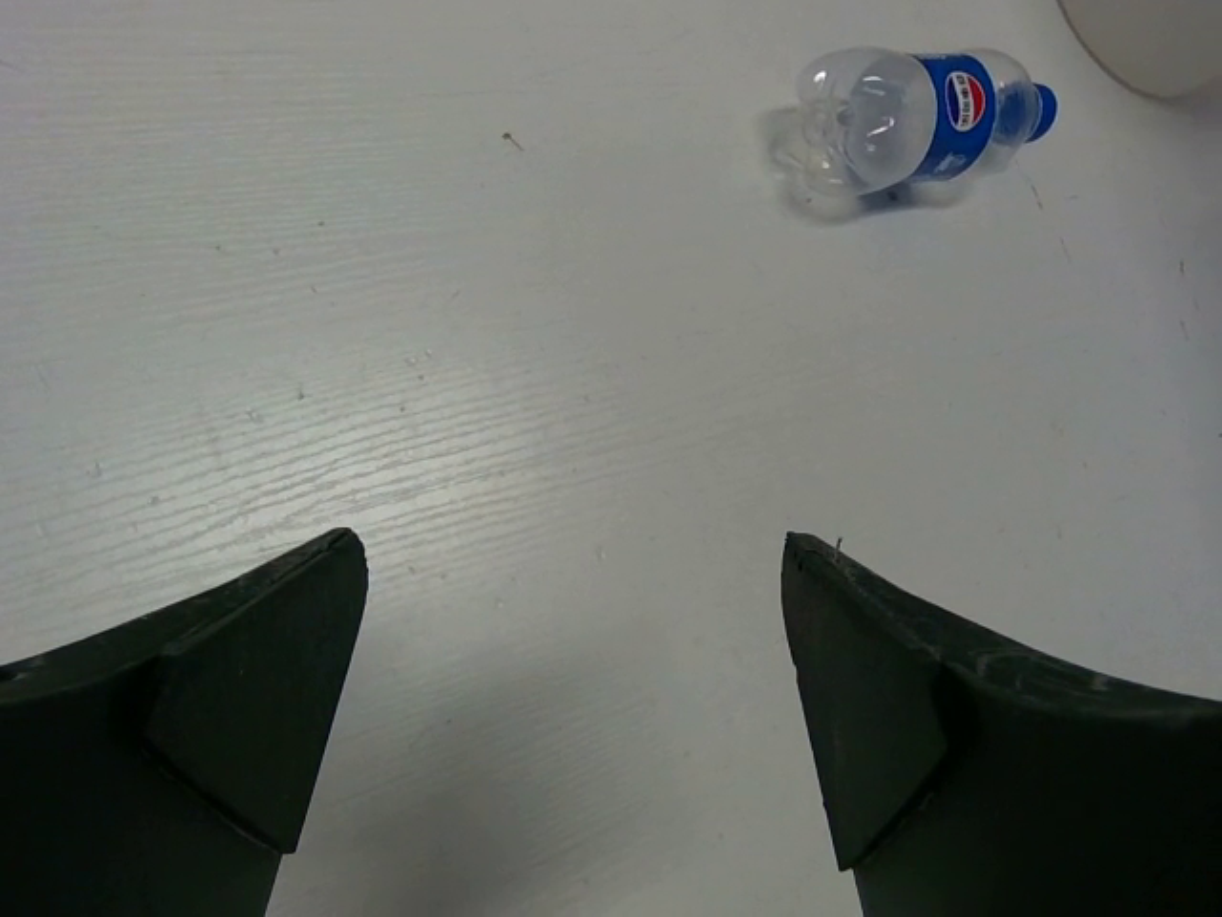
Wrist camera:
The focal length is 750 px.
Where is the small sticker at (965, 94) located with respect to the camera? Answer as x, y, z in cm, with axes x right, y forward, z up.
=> (16.9, 34.0, 17.0)
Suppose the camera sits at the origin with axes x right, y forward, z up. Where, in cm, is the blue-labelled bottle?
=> (13.3, 33.8, 15.9)
